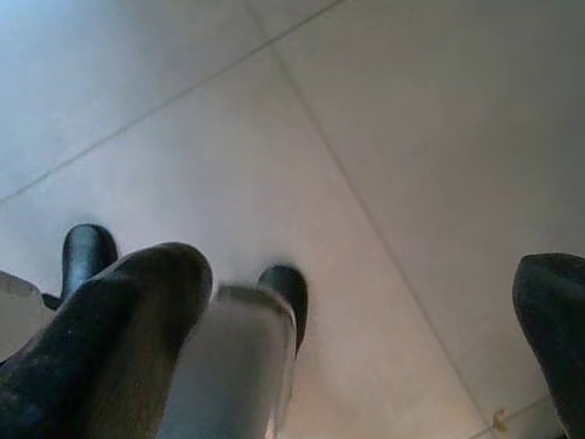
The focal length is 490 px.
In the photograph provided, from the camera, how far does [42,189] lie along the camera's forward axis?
658 millimetres

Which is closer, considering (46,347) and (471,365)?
(46,347)

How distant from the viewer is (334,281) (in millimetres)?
630

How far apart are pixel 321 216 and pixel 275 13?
263mm

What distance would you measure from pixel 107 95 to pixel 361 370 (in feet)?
1.587

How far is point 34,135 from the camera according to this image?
2.174 feet

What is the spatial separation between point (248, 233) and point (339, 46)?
0.864 ft

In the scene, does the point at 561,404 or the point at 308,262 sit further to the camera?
the point at 308,262

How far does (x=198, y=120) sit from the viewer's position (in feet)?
2.115

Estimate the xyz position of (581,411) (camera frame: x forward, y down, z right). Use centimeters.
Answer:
(7.4, 3.0, 4.6)

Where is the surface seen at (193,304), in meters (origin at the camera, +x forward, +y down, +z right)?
(0.094, 0.016, -0.019)

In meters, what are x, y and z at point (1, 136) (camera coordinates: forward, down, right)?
(0.667, -0.107, -0.377)

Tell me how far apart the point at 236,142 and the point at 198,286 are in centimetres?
55.6

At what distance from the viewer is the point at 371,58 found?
629 millimetres

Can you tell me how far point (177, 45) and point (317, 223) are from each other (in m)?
0.290

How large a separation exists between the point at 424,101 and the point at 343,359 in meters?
0.347

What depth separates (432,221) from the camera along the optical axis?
0.628m

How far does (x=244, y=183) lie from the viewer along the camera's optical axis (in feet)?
2.098

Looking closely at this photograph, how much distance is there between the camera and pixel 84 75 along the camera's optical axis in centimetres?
65.8

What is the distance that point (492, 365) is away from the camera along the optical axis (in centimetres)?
63.3

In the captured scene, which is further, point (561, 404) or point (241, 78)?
point (241, 78)
